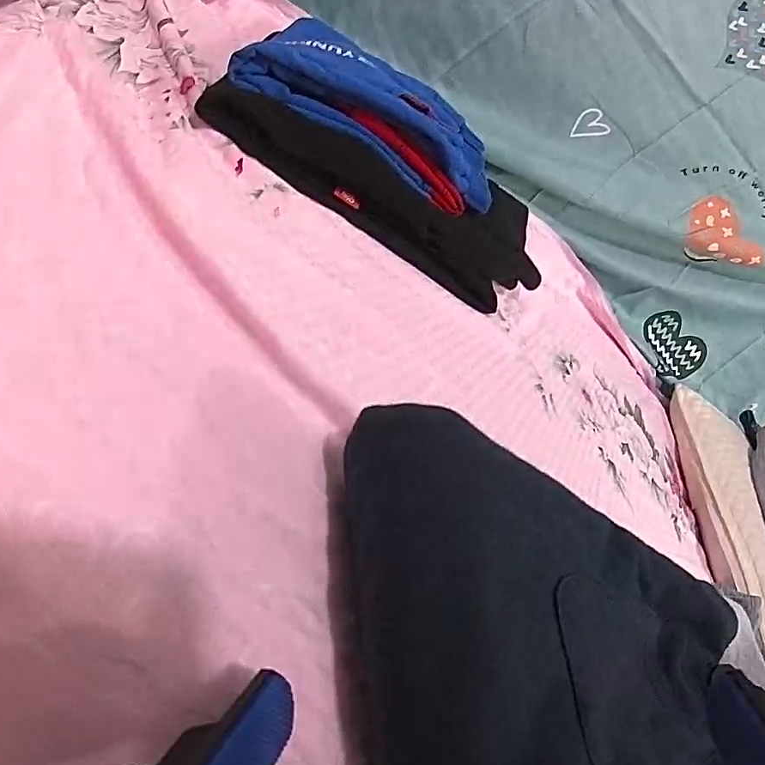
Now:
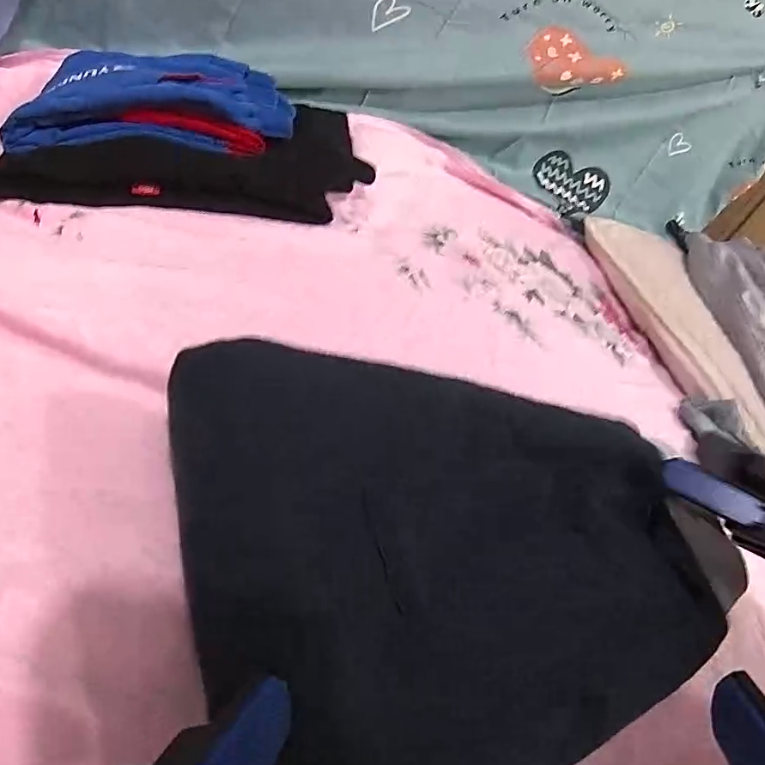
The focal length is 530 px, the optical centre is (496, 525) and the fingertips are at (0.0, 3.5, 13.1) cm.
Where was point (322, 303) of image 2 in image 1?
[477, 396]
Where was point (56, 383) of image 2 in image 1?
[229, 357]
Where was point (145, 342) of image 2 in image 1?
[325, 360]
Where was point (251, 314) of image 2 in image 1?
[418, 379]
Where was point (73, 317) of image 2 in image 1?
[258, 293]
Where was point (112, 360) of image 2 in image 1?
[293, 363]
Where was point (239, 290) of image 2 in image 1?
[411, 348]
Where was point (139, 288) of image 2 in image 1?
[325, 300]
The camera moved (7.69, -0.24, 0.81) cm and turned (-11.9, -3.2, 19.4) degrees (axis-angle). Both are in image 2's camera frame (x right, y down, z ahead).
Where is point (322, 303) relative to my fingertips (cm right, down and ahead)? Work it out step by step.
Match in image 1: (477, 396)
Lens distortion: too large to triangulate
Depth by eye: about 30.0 cm
Right of the camera: about -11.0 cm
Down from the camera: about -14.0 cm
From the fingertips = (right, down, depth) - fingertips = (-11.0, -14.0, 30.0) - (0.0, 3.5, 13.1) = (-11.0, -17.5, 16.9) cm
Would closing now pinch that exact spot? no
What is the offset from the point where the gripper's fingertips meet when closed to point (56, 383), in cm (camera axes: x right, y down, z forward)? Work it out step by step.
Match in image 1: (229, 357)
Lens distortion: too large to triangulate
Depth by eye: about 16.1 cm
Right of the camera: about -18.8 cm
Down from the camera: about -6.1 cm
From the fingertips = (right, down, depth) - fingertips = (-18.8, -6.1, 16.1) - (0.0, 3.5, 13.1) = (-18.8, -9.6, 3.0) cm
Would closing now pinch that exact spot? no
